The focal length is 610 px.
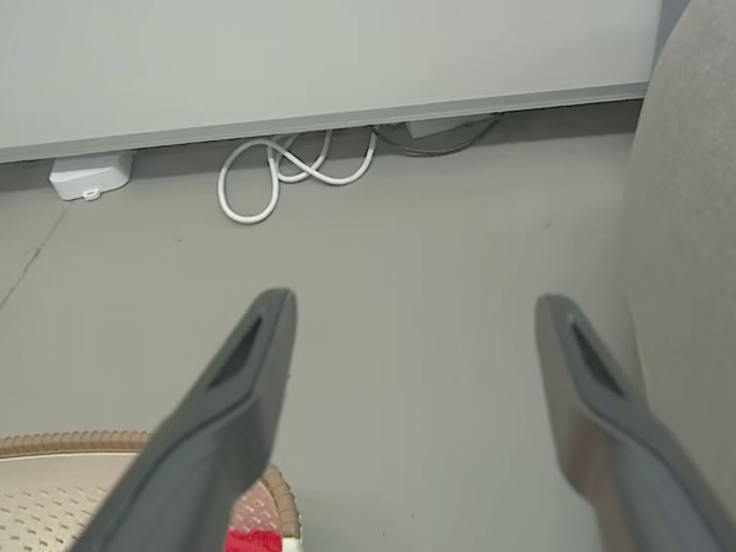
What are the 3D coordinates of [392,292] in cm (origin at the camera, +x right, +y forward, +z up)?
(2.4, 60.7, -1.7)

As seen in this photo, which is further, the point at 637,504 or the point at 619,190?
the point at 619,190

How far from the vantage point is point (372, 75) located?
657 millimetres

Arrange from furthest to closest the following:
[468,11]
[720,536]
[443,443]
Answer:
[468,11], [443,443], [720,536]

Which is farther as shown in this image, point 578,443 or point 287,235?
point 287,235

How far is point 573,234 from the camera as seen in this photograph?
24.17 inches

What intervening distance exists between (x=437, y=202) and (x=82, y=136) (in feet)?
1.420

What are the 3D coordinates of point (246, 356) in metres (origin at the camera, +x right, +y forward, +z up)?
(-0.018, 0.093, -0.012)

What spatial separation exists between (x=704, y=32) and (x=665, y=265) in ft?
0.390

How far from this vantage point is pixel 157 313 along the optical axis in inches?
25.54

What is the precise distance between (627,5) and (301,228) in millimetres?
410

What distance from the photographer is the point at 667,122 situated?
31.5cm

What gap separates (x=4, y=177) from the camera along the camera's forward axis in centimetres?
88.9

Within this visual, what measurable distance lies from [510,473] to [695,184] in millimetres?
276

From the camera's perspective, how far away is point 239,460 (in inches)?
3.31

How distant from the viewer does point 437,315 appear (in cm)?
57.8

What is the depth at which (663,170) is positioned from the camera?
1.031ft

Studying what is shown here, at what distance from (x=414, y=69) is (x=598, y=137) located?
242mm

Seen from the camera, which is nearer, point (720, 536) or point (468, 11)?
point (720, 536)

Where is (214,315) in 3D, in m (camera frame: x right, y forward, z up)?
(-0.156, 0.633, -0.040)

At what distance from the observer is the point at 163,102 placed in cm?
71.0

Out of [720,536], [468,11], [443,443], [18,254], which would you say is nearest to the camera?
[720,536]

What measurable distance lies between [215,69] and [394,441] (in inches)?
17.37
